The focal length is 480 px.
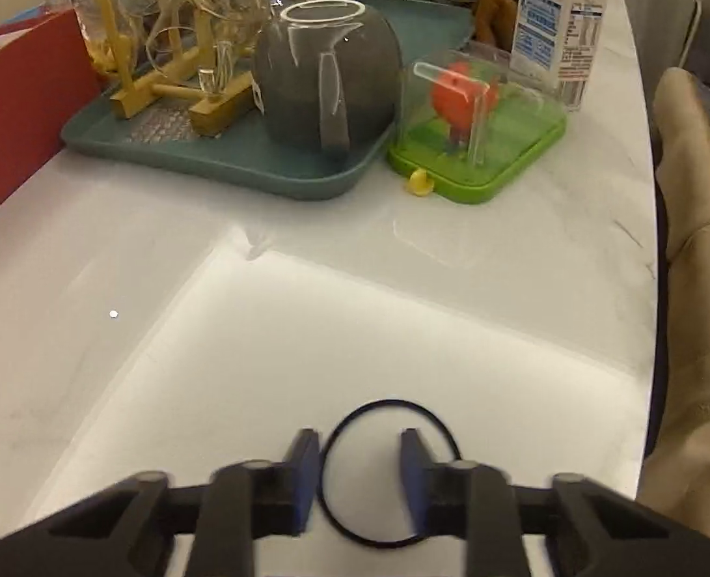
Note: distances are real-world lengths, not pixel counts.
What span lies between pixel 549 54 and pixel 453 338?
214mm

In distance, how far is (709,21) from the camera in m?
0.97

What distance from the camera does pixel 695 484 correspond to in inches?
17.41

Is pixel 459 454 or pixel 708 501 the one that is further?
pixel 708 501

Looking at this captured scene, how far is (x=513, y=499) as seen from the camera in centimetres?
7.6

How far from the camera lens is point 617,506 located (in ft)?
0.23

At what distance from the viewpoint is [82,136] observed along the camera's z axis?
29.7cm

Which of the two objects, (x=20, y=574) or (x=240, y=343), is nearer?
(x=20, y=574)

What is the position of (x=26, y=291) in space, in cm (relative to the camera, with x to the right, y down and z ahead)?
(-17.1, -0.4, 21.2)

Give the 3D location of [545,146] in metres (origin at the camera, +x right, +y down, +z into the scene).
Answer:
(0.110, -0.085, 0.262)

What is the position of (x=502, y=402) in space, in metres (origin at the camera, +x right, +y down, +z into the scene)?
(0.053, 0.039, 0.163)

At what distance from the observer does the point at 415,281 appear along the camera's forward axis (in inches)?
7.96

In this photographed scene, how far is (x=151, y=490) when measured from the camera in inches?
3.04

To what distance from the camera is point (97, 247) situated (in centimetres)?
22.8

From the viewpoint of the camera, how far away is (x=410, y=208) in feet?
0.77

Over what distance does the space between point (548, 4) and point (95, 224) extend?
30.0 centimetres

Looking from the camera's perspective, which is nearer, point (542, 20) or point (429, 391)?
point (429, 391)

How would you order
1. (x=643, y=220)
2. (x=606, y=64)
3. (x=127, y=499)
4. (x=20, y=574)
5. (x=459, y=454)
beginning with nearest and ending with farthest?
(x=20, y=574) < (x=127, y=499) < (x=459, y=454) < (x=643, y=220) < (x=606, y=64)

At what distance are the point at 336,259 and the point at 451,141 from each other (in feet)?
0.29

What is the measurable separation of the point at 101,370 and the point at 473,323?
0.499 ft

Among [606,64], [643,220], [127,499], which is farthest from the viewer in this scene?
[606,64]

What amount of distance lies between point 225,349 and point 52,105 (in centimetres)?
25.2

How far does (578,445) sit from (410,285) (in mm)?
93
